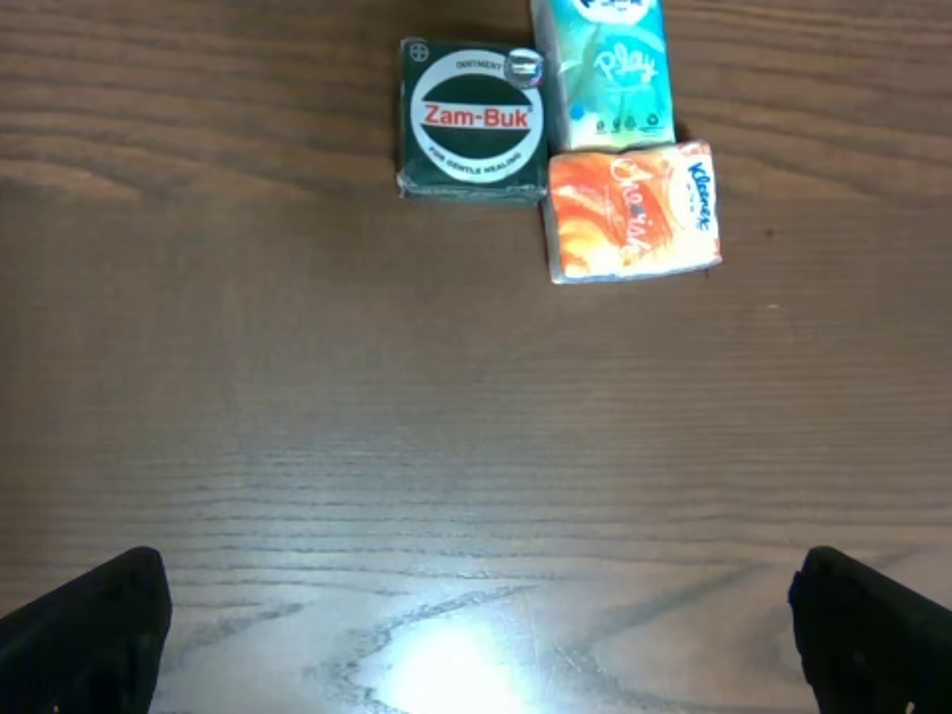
Please report the distance between the lens and the green Zam-Buk tin.
From the lens, the green Zam-Buk tin is about 27.0cm away.

the green Zam-Buk tin, width
The physical width of the green Zam-Buk tin comes out to 5.9cm.

